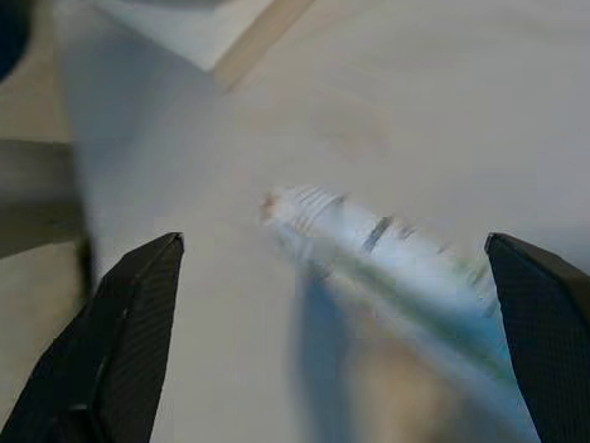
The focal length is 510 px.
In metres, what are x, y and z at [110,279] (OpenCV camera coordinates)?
(-0.032, 0.010, 0.088)

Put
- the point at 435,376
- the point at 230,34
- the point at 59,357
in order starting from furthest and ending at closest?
the point at 230,34
the point at 435,376
the point at 59,357

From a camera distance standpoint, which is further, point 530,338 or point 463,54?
point 463,54

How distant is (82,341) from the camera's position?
0.073 meters

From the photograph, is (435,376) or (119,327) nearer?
(119,327)

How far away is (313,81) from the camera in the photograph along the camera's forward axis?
19.3 cm

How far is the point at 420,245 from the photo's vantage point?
13.0 cm

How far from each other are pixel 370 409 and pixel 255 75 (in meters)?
0.134

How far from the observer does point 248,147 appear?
0.191m

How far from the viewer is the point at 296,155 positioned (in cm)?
18.1

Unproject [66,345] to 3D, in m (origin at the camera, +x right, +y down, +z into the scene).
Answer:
(-0.033, 0.018, 0.075)

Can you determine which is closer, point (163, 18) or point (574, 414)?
point (574, 414)

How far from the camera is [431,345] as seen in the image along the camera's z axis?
12.2 centimetres

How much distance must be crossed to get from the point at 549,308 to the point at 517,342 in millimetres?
14

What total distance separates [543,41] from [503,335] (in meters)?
0.099

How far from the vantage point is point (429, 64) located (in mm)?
172

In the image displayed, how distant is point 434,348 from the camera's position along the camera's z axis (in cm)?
12.2

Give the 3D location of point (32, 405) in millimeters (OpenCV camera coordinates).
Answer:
(-34, 24, 67)

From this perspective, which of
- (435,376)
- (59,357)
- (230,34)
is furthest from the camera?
(230,34)

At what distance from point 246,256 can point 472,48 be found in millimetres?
102

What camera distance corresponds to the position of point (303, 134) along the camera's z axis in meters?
0.184

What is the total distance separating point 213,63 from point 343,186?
0.075m
